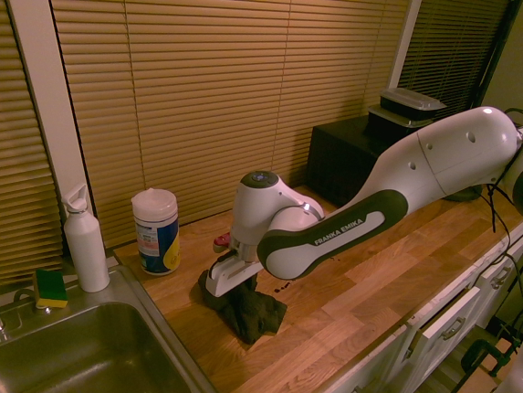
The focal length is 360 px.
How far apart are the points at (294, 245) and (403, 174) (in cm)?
19.6
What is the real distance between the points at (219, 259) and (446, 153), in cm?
43.2
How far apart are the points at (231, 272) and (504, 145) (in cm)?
50.7
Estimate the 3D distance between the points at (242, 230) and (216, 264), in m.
0.085
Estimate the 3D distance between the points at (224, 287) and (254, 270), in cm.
8.8
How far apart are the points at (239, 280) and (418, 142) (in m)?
0.444
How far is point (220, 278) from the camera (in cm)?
72.5
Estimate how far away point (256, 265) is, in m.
0.805
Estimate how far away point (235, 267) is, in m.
0.741
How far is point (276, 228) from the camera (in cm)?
62.9
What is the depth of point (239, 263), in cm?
74.7
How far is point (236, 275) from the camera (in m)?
0.765
